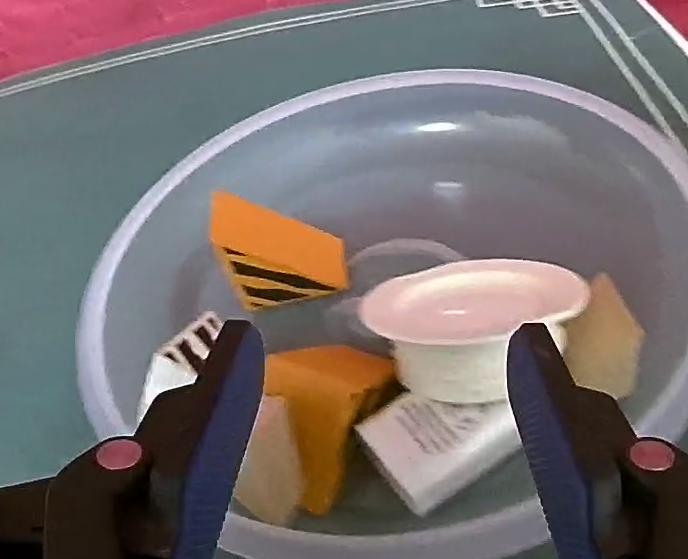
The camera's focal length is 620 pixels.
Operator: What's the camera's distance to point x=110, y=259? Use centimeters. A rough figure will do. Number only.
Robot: 23
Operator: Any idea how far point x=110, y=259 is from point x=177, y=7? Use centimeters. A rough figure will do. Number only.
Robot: 35
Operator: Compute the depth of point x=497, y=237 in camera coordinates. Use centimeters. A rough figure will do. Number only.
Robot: 24
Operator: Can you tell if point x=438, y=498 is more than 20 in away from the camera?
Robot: No
